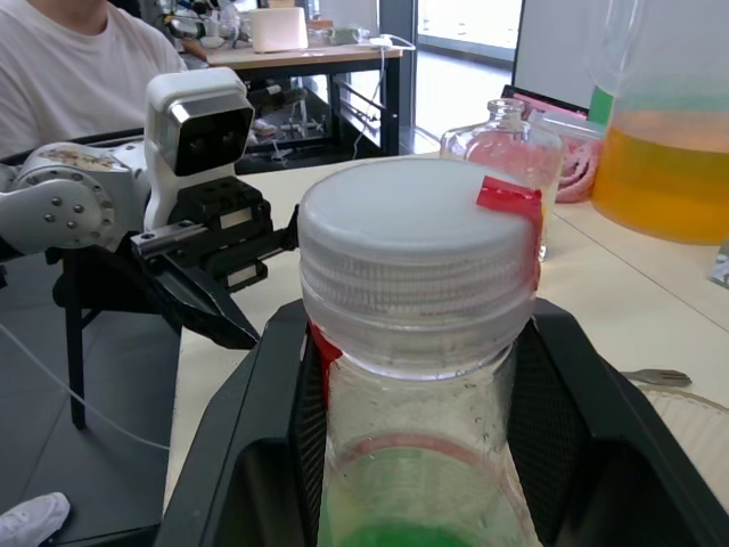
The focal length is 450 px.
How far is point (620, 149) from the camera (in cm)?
46.7
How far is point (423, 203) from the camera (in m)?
0.07
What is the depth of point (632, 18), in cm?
42.2
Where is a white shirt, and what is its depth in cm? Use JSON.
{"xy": [72, 84], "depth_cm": 83.5}
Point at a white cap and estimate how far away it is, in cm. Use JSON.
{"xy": [418, 274], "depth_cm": 5.8}
